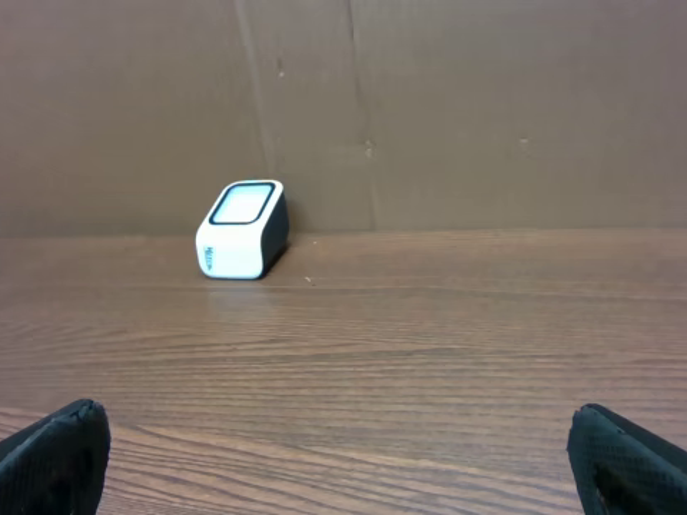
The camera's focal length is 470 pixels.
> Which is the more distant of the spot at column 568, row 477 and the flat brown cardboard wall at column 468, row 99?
Comparing the flat brown cardboard wall at column 468, row 99 and the spot at column 568, row 477, the more distant object is the flat brown cardboard wall at column 468, row 99.
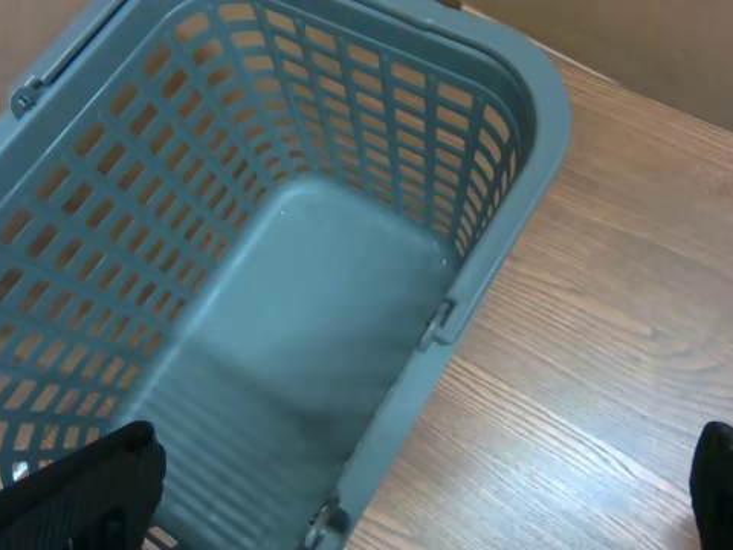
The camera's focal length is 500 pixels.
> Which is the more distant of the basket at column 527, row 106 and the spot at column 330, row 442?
Comparing the spot at column 330, row 442 and the basket at column 527, row 106, the more distant object is the spot at column 330, row 442.
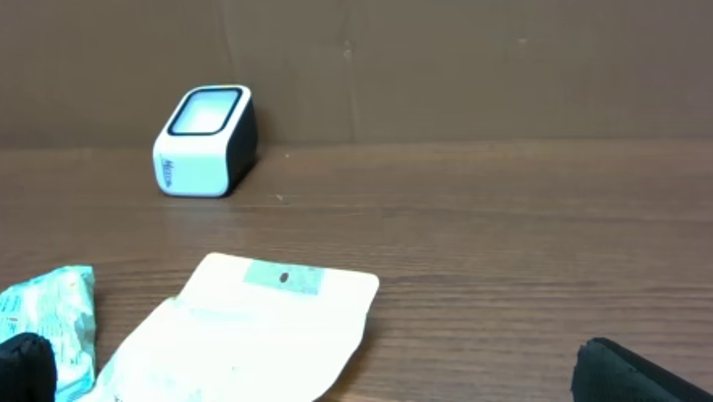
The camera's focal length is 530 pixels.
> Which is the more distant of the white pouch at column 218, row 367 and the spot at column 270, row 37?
Comparing the spot at column 270, row 37 and the white pouch at column 218, row 367, the more distant object is the spot at column 270, row 37.
